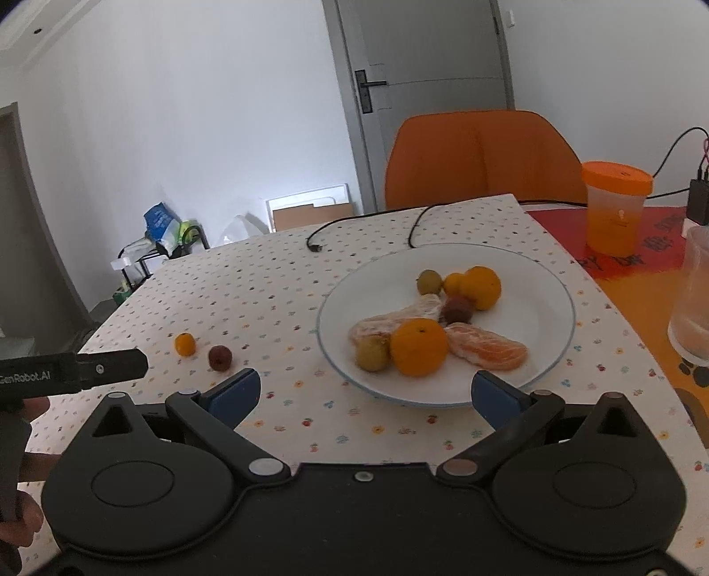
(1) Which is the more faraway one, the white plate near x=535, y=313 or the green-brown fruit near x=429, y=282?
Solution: green-brown fruit
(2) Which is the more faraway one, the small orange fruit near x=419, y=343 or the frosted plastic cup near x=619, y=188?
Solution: frosted plastic cup
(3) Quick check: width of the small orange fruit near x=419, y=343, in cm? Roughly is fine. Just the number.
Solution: 4
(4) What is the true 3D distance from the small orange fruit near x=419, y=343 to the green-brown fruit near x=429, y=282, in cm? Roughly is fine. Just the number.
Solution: 10
